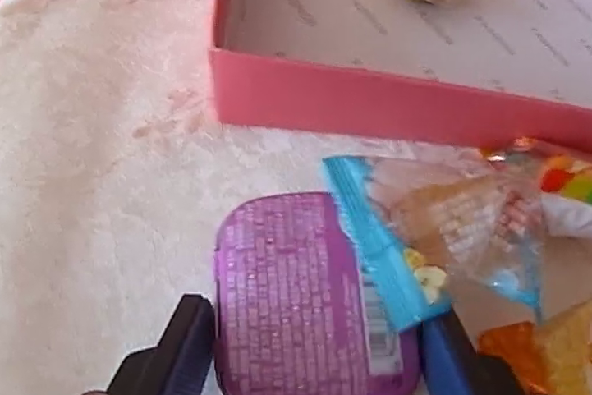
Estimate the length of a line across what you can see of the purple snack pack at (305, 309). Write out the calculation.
Actual size ≈ 3.5 cm
Edges: (217, 309), (381, 309)
Size in the image = 381 - 217 = 164 px
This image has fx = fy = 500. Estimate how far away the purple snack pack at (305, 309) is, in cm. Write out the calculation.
Depth = focal length * actual size / size in the image = 500 * 3.5 / 164 = 10.7 cm
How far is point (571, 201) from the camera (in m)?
0.12
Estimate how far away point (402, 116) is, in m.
0.15
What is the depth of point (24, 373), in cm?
11.0
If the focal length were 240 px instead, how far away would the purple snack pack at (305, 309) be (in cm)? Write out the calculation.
Depth = focal length * actual size / size in the image = 240 * 3.5 / 164 = 5.1 cm
